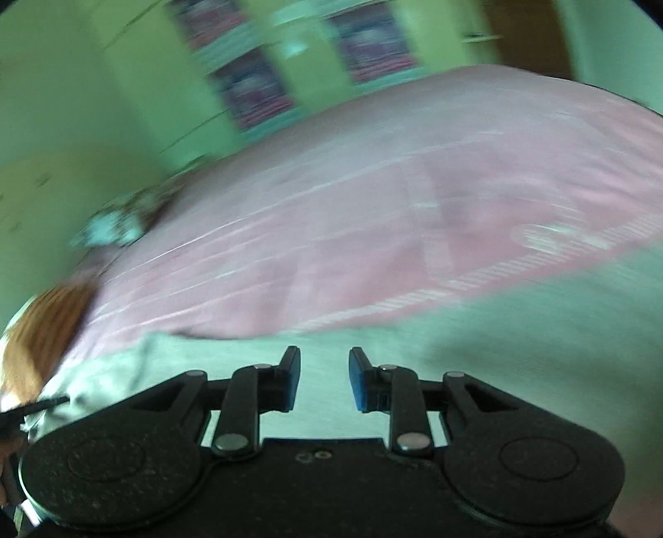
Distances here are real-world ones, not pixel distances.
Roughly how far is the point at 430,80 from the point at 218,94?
1.364 meters

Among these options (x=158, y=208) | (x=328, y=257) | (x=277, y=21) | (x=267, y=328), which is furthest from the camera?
(x=277, y=21)

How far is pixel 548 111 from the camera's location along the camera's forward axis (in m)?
0.373

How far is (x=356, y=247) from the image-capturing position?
32.2 centimetres

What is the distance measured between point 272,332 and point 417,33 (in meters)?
1.908

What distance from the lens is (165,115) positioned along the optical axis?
1667mm

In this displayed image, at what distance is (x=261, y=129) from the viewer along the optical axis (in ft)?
5.810

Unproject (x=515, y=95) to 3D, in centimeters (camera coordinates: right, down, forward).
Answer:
(41.0, -40.6, 48.0)

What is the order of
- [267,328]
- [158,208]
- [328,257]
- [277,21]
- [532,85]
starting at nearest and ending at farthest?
[267,328] → [328,257] → [532,85] → [158,208] → [277,21]

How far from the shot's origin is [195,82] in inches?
60.36

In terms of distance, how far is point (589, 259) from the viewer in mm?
173

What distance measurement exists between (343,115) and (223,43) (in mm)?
1254

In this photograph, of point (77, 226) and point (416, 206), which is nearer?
point (416, 206)

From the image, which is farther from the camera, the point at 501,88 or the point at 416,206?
the point at 501,88

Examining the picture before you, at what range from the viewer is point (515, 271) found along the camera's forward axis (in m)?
0.204

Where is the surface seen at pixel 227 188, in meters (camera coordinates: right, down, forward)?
(-0.255, -0.249, 0.751)

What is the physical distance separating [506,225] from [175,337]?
0.378 m

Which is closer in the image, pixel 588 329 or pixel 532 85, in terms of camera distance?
pixel 588 329

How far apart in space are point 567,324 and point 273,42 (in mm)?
1953

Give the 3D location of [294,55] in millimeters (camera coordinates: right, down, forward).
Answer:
(-179, -1339, 1446)

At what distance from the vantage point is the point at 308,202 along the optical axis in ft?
1.517

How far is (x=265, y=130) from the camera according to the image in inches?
69.85

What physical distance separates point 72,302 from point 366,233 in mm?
849
